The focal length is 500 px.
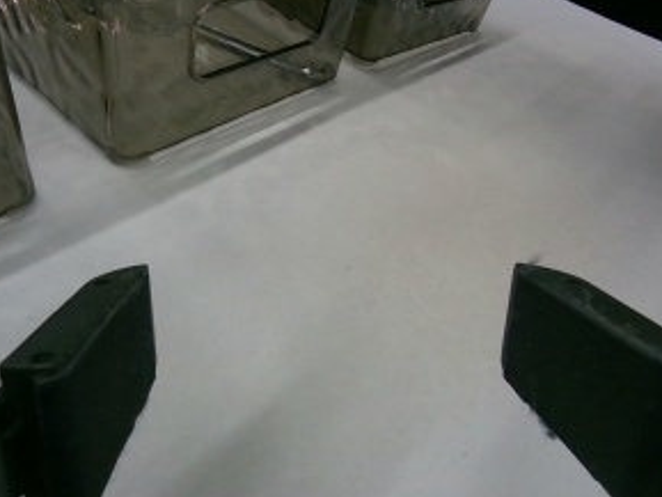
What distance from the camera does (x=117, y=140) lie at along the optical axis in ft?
0.647

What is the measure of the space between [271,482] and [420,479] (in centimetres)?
4.5

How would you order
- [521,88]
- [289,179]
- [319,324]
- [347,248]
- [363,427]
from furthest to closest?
[521,88]
[289,179]
[347,248]
[319,324]
[363,427]

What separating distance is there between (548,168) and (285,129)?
14.8 cm

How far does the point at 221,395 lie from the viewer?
0.150 metres

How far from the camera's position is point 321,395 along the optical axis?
15.9 cm

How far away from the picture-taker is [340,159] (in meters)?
0.246

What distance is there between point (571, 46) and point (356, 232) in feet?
1.056

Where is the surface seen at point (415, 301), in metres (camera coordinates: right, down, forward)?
(0.032, 0.021, 0.196)

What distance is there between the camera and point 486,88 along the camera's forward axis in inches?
13.25

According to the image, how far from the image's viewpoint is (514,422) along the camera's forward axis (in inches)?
6.67

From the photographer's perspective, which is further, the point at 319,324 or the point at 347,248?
the point at 347,248

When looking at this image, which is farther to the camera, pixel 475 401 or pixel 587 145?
pixel 587 145

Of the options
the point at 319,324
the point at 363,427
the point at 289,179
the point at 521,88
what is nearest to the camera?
the point at 363,427

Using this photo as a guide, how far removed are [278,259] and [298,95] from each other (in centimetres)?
12.3

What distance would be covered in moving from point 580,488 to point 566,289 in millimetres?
105

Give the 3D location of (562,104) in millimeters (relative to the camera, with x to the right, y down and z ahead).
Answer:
(154, -96, 347)

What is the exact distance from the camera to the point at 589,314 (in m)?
0.082

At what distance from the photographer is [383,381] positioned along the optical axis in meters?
0.168

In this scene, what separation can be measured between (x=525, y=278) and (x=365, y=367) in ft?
0.282

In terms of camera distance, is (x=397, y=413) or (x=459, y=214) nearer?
(x=397, y=413)

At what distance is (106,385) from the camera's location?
0.068 m

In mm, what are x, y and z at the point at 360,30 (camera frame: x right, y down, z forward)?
(17, -130, 302)
